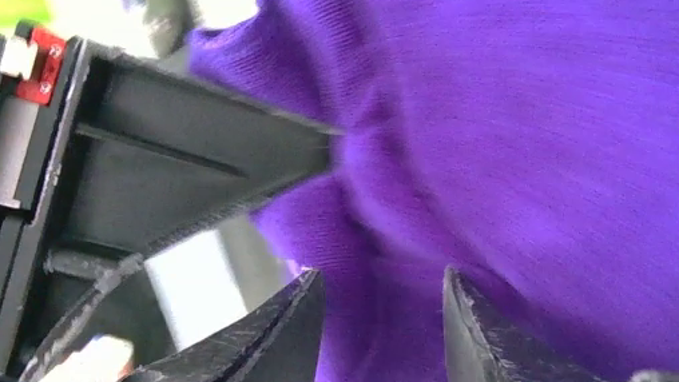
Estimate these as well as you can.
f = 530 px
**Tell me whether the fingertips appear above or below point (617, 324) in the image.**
Above

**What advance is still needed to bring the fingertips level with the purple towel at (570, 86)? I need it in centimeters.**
1.2 cm

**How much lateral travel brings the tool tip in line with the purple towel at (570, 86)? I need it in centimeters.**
Right by 4.1 cm

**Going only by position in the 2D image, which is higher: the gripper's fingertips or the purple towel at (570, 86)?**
The purple towel at (570, 86)

